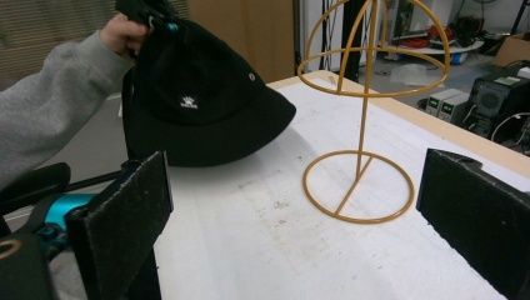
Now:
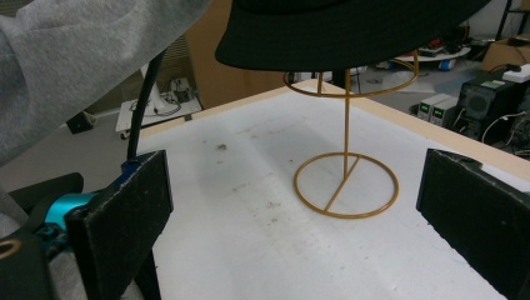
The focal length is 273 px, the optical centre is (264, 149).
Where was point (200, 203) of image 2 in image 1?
[204, 199]
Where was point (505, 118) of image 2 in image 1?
[517, 116]
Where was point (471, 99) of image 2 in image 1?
[484, 95]
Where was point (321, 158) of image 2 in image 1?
[332, 155]
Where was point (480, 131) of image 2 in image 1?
[490, 129]
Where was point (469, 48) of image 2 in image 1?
[482, 41]
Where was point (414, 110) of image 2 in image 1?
[422, 105]
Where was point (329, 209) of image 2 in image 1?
[340, 212]
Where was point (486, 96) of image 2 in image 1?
[500, 93]
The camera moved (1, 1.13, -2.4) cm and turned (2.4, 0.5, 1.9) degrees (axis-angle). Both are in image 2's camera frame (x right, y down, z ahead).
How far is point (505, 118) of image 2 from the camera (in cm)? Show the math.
In image 1: (517, 116)
Lens distortion: small
Corrected for the turn = (517, 116) rotated by (-2.4, -0.5, -1.9) degrees = (510, 120)
Shift in x = 510 - 505 = 5 px, too small to triangulate
Depth by eye ~ 152.6 cm
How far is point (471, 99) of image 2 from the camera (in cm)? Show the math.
In image 1: (484, 95)
Lens distortion: small
Corrected for the turn = (484, 95) rotated by (-2.4, -0.5, -1.9) degrees = (477, 100)
Shift in x = 477 - 471 = 6 px, too small to triangulate
Depth by eye ~ 154.3 cm
